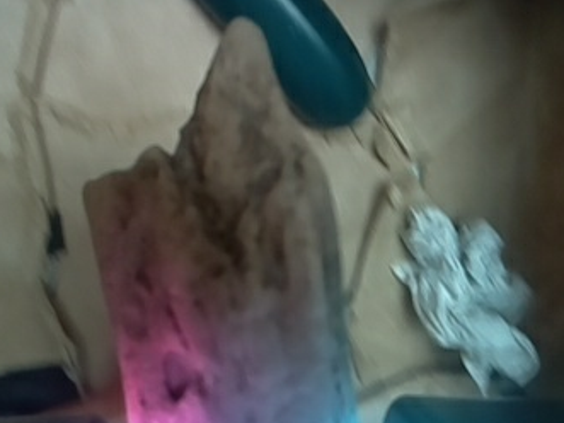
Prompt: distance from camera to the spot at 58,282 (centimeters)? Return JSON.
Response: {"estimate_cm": 17.1}

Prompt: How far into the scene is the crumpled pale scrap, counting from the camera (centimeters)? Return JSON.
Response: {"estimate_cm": 17.4}

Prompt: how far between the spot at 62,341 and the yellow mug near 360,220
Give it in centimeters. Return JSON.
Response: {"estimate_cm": null}

